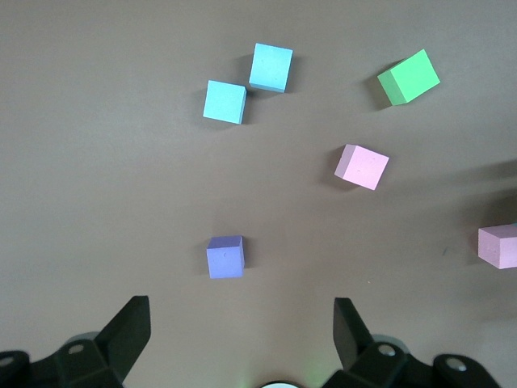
### In an image editor, if I drag the purple cube at (224, 252) horizontally until it overlaps the gripper, which direction, left or right, do I drag?
right

### Suppose a light puff of air blows the light blue cube at (271, 61) slightly toward the camera's left. Do the light blue cube at (271, 61) and the pink block at (361, 166) end up further apart or closer together?
further apart

### If the items were numbered upward starting from the bottom of the picture, which of the purple cube at (224, 252) or the pink block at (361, 166) gets the larger number?
the pink block

### Is the gripper's horizontal pixel coordinate larger or smaller than the pink block at (361, 166)'s, when x is measured from the right edge of the camera image?
larger

